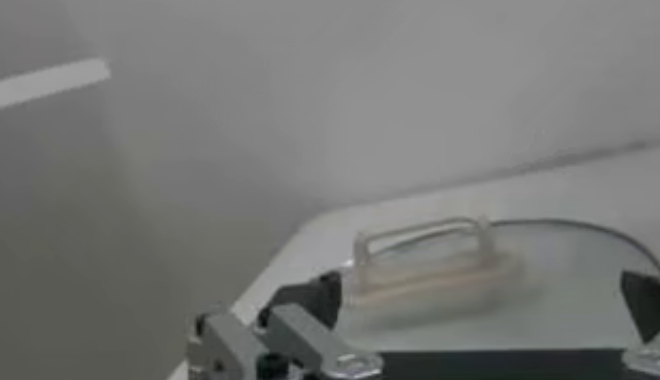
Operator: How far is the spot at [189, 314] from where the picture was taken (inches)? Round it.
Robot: 35 inches.
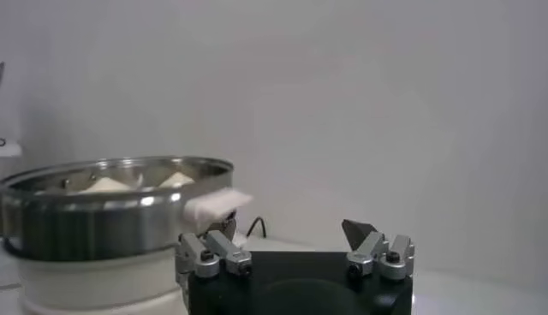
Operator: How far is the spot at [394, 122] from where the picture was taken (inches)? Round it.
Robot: 20 inches.
